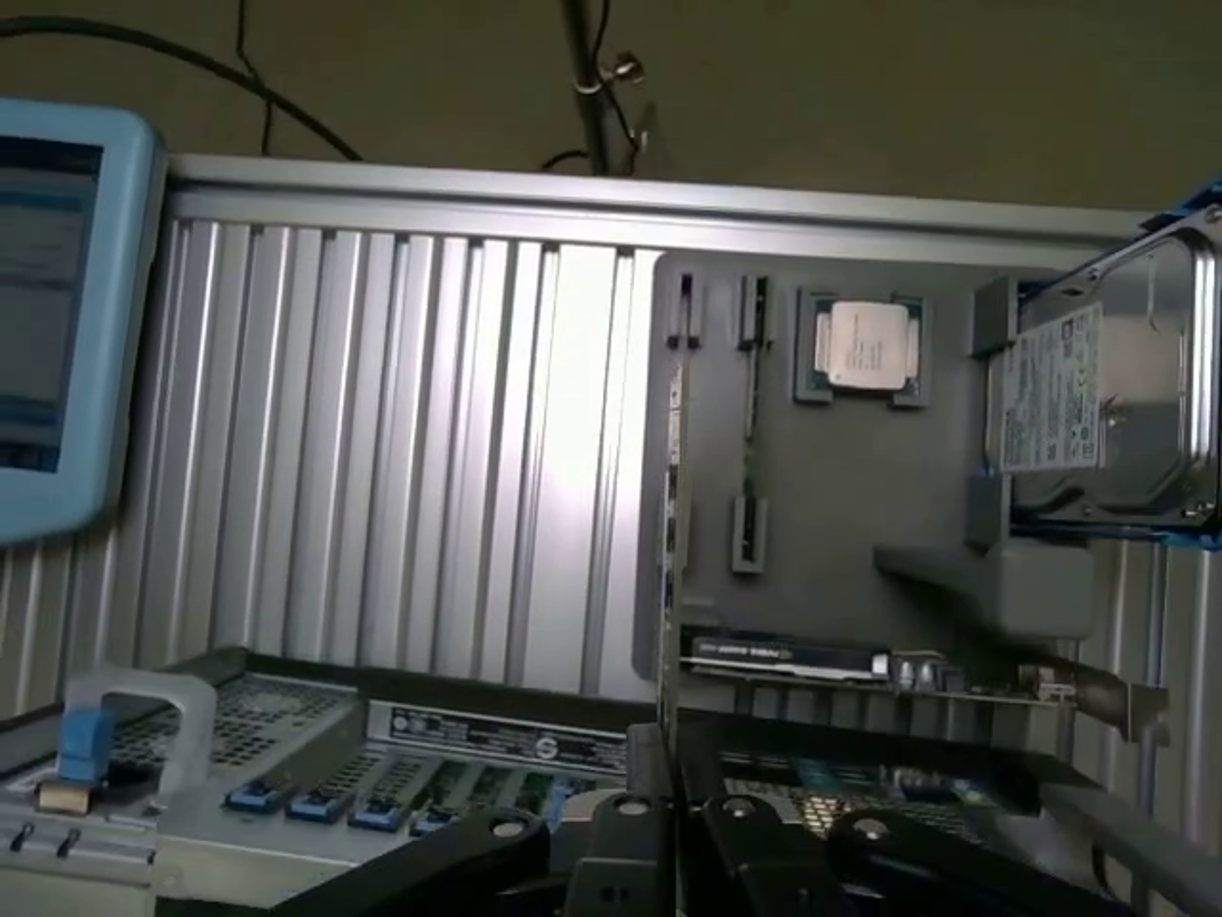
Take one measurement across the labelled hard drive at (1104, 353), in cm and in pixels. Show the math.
Real span: about 10.4 cm
Edges: (1102, 531), (1106, 256)
Apparent span = sqrt((1106 - 1102)^2 + (531 - 256)^2) = 275 px
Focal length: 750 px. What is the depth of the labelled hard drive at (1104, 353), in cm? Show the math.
Depth = focal length * real span / apparent span = 750 * 10.4 / 275 = 28.4 cm
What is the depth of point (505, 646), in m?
0.382
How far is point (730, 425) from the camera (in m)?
0.380
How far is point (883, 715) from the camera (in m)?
0.374
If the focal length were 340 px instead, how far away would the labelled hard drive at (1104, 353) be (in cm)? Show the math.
Depth = focal length * real span / apparent span = 340 * 10.4 / 275 = 12.9 cm
